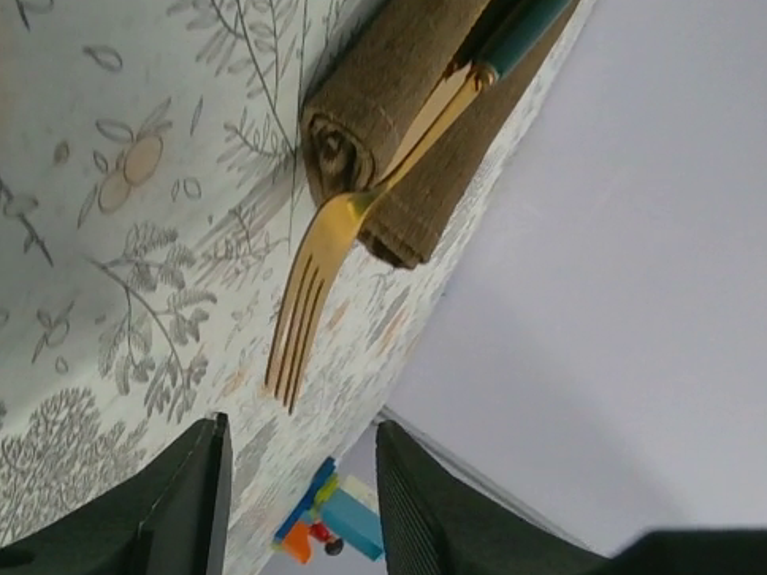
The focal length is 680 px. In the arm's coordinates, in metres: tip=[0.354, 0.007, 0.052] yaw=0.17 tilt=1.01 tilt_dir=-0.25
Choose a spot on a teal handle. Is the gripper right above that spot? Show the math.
Teal handle: at (538, 5)
Going straight down, the gripper lands at: (146, 319)
Gap right in the picture ≈ 0.139 m
Gap up in the picture ≈ -0.002 m
Picture right, in the arm's axes = (cos(yaw), sin(yaw)) = (cos(0.17), sin(0.17)) = (0.986, 0.169)
Picture up, in the arm's axes = (-sin(yaw), cos(yaw)) = (-0.169, 0.986)
Move = gap right × picture right + gap up × picture up = 0.139 × (0.986, 0.169) + (-0.002) × (-0.169, 0.986) = (0.137, 0.022) m
Target = tip + move = (0.354, 0.007) + (0.137, 0.022) = (0.491, 0.029) m
Length of the move = √(0.137² + 0.022²) = 0.139 m
Lined up (within 0.02 m)? 0.139 ≥ 0.02, so no
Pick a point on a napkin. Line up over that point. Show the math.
Napkin: at (415, 94)
Going straight down, the gripper lands at: (146, 319)
Gap right in the picture ≈ 0.076 m
Gap up in the picture ≈ 0.017 m
Picture right, in the arm's axes = (cos(yaw), sin(yaw)) = (cos(0.17), sin(0.17)) = (0.986, 0.169)
Picture up, in the arm's axes = (-sin(yaw), cos(yaw)) = (-0.169, 0.986)
Move = gap right × picture right + gap up × picture up = 0.076 × (0.986, 0.169) + 0.017 × (-0.169, 0.986) = (0.072, 0.030) m
Target = tip + move = (0.354, 0.007) + (0.072, 0.030) = (0.426, 0.037) m
Length of the move = √(0.072² + 0.030²) = 0.078 m
Lined up already (within 0.02 m)? 0.078 ≥ 0.02, so no
